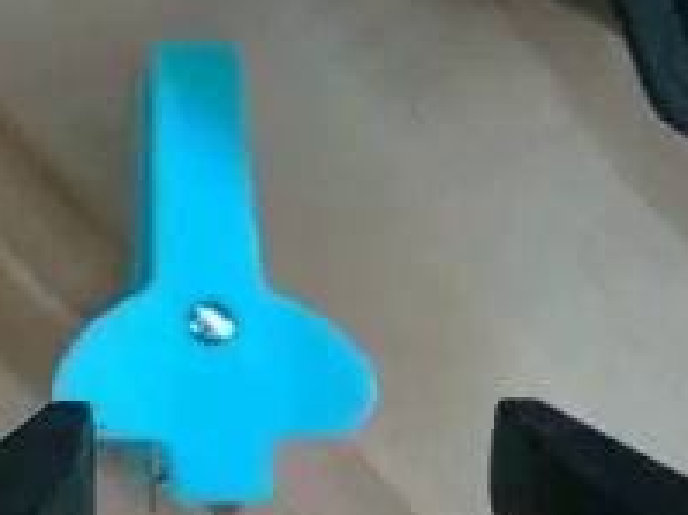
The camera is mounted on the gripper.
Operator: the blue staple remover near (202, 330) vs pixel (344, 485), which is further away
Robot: pixel (344, 485)
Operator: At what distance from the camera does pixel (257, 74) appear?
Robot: 0.149 meters
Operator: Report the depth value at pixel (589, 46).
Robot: 0.158 meters
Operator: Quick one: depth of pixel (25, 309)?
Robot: 0.146 meters
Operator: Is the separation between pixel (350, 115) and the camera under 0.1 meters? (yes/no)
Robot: no
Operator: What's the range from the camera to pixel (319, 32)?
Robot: 0.150 meters
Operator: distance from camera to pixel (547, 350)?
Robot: 0.164 meters
